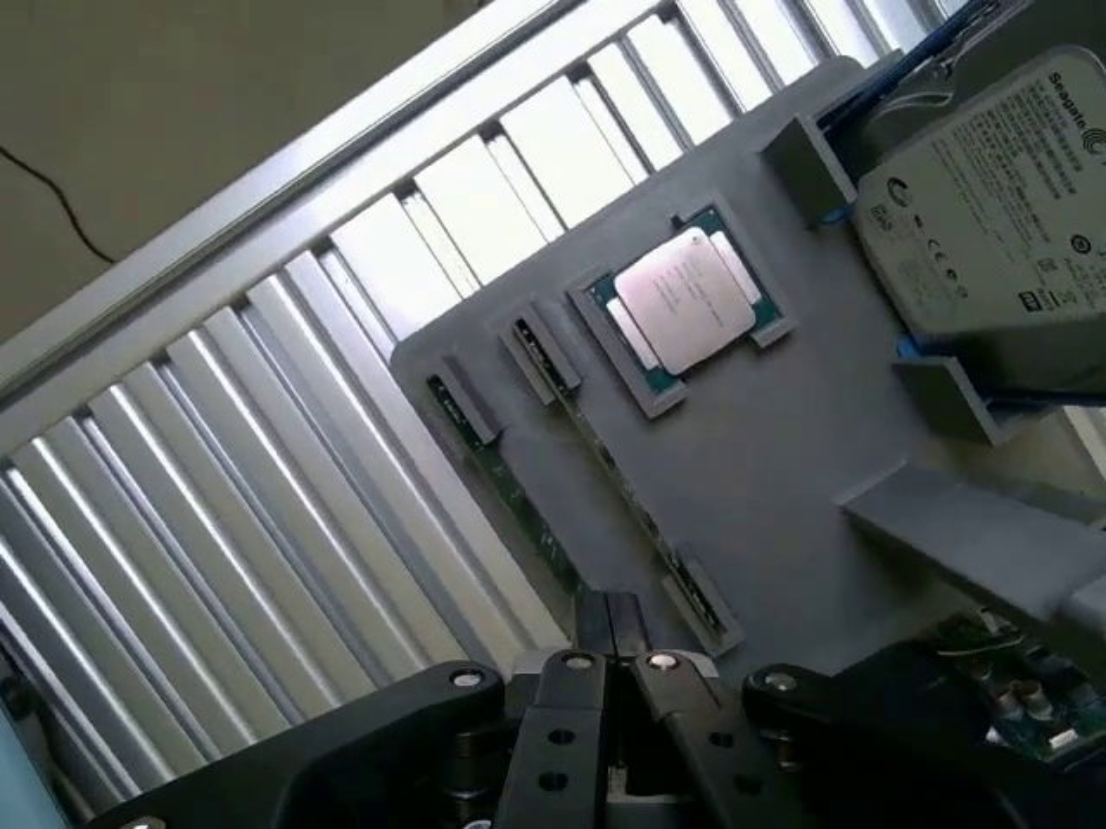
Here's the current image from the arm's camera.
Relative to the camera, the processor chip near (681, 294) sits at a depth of 242 mm.
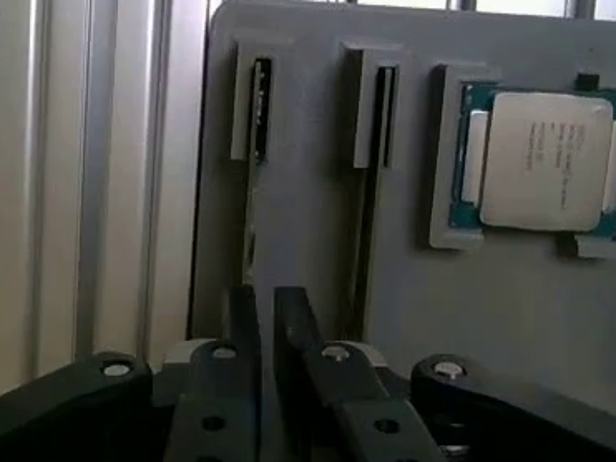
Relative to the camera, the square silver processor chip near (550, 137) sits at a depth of 199 mm.
